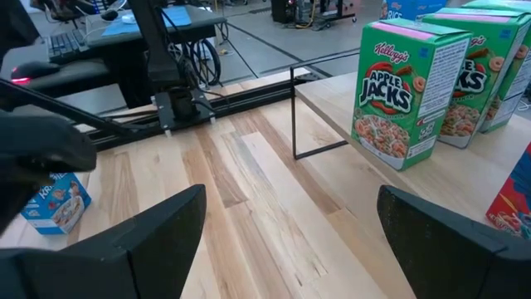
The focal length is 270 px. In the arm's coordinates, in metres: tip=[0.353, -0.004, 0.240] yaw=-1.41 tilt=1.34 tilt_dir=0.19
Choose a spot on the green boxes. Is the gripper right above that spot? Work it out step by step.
Green boxes: at (398, 99)
Spot straight below the gripper: below the picture
Offset right in the picture ≈ 0.098 m
Offset up in the picture ≈ 0.134 m
Picture right, in the arm's axes = (cos(yaw), sin(yaw)) = (cos(-1.41), sin(-1.41)) = (0.160, -0.987)
Picture up, in the arm's axes = (-sin(yaw), cos(yaw)) = (0.987, 0.160)
Move = offset right × picture right + offset up × picture up = 0.098 × (0.160, -0.987) + 0.134 × (0.987, 0.160) = (0.148, -0.075) m
Target = tip + move = (0.353, -0.004) + (0.148, -0.075) = (0.501, -0.079) m
Length of the move = √(0.148² + (-0.075)²) = 0.166 m
Lined up (within 0.02 m)? 0.166 ≥ 0.02, so no
